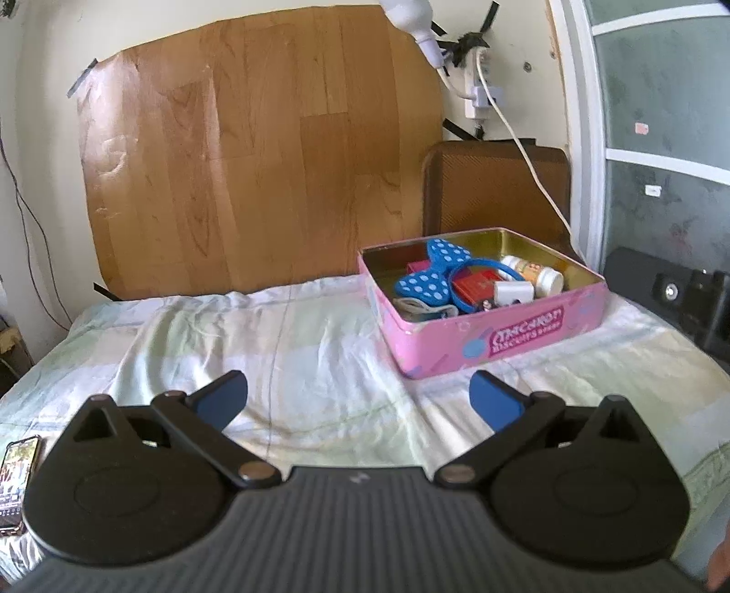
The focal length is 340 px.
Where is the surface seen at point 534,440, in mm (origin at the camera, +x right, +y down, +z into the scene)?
(43, 36, 70)

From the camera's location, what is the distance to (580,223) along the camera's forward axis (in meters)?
0.65

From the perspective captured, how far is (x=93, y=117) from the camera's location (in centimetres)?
47.9

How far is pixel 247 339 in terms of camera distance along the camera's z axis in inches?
18.77

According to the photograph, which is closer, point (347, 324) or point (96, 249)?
point (347, 324)

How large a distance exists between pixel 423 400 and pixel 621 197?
0.59 meters

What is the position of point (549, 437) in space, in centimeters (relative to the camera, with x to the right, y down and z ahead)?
(5.4, 4.0, 7.8)

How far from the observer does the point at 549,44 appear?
0.52 m

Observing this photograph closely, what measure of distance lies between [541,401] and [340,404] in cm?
27.1

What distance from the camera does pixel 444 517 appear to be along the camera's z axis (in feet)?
0.15

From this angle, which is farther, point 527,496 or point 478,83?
point 478,83

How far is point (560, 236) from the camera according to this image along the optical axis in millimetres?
677

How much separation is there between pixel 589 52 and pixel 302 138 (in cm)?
62.9

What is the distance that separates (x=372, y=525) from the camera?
0.05m

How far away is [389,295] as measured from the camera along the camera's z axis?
558 millimetres

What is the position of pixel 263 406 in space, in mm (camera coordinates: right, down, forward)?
(-99, 120, 343)

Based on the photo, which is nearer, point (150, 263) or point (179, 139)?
point (179, 139)

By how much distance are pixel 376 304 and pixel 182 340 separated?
1.007ft

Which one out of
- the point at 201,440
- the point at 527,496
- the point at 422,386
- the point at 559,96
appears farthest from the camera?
the point at 559,96

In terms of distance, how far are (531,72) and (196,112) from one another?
686mm

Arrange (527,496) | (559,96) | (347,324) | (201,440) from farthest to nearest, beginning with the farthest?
(559,96) > (347,324) > (201,440) > (527,496)

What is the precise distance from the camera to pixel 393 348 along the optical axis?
386mm

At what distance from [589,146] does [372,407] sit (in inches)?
27.05
